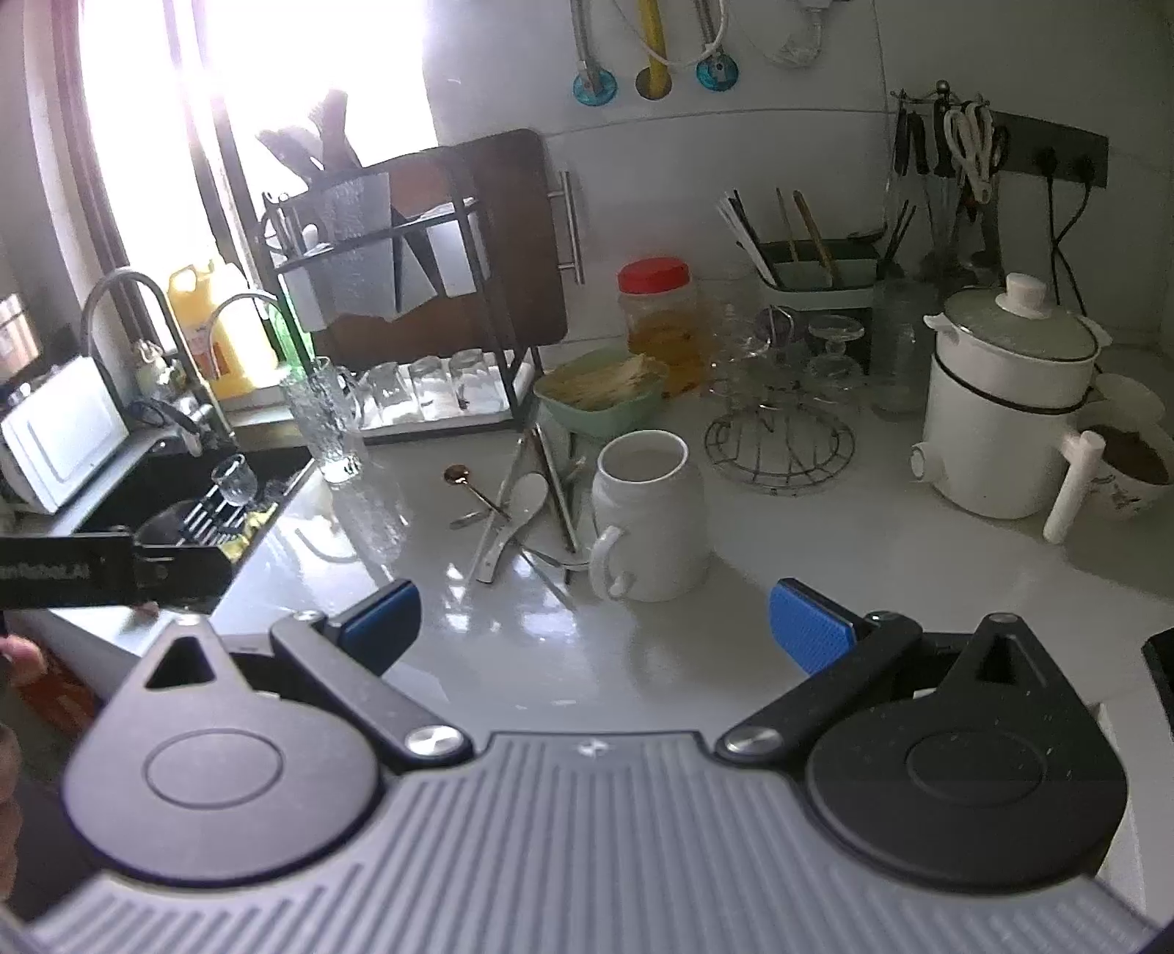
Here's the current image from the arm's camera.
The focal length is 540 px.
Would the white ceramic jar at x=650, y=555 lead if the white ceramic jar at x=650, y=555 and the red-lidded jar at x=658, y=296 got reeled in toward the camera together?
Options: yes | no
yes
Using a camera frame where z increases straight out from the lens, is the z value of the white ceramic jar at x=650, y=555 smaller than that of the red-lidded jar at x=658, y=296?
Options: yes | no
yes
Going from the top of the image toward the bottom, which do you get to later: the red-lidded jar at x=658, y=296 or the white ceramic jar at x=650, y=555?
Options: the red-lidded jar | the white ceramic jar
the white ceramic jar
